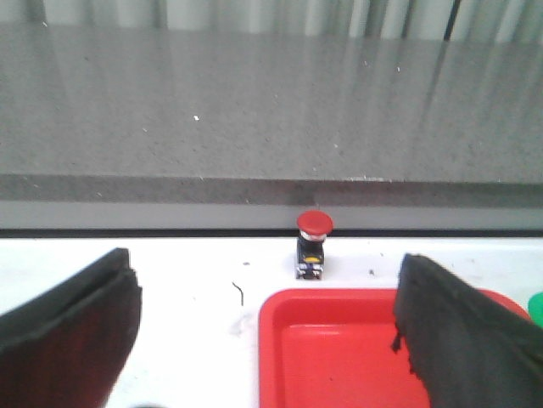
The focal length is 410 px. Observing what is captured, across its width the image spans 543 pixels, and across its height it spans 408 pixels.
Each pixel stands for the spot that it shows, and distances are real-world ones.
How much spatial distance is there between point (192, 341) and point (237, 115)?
1.096 ft

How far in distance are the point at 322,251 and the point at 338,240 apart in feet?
0.27

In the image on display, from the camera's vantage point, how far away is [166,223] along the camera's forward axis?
52.7 centimetres

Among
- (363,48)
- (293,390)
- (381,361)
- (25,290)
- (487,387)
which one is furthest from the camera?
(363,48)

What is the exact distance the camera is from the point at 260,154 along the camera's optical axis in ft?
1.74

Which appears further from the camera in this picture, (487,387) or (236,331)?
(236,331)

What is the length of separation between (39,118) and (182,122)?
0.19m

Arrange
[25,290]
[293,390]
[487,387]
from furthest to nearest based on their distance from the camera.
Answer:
[25,290]
[293,390]
[487,387]

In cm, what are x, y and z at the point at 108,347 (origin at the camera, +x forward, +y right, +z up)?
(9.1, -3.6, -3.5)

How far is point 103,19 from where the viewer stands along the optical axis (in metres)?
1.01

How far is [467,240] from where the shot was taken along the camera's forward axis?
1.818ft

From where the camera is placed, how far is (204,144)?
54.3cm

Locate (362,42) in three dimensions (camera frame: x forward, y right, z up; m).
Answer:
(1.018, 0.220, 0.346)

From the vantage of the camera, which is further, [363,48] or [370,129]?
[363,48]

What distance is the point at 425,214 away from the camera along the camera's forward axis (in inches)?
20.96

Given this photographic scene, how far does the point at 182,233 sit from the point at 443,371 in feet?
1.56

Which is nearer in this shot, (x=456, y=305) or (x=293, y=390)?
(x=456, y=305)

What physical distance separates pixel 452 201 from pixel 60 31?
3.003ft

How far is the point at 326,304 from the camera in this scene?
42.2 centimetres

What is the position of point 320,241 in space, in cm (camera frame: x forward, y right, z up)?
(45.3, 5.2, -6.2)

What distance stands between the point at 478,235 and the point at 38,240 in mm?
564

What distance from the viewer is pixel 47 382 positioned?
71 mm

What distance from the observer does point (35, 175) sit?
18.42 inches
